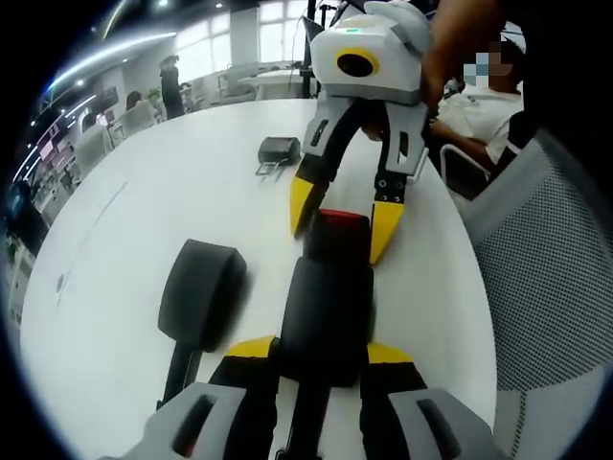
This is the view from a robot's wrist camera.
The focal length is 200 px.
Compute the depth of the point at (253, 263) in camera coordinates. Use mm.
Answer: 161 mm
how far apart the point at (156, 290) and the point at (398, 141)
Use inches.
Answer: 9.3 in
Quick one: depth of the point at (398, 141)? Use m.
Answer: 0.129 m
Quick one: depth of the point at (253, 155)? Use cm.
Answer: 27.2 cm
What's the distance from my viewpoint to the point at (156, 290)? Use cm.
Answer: 13.8 cm
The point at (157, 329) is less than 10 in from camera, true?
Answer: yes
